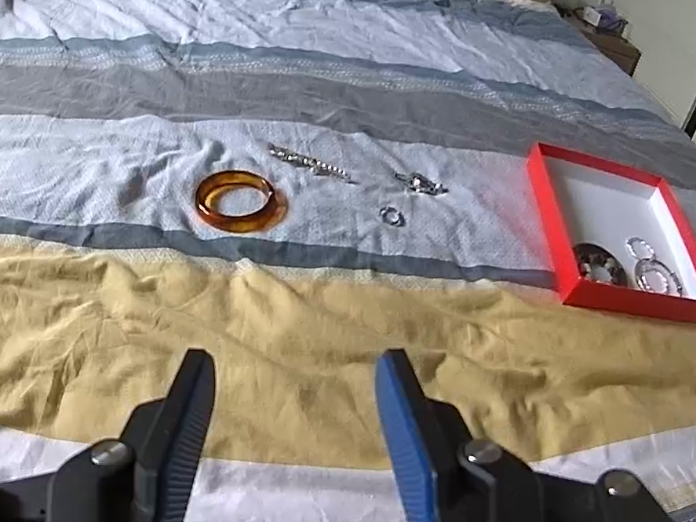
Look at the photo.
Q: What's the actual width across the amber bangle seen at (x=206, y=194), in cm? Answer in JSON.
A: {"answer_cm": 7.8}
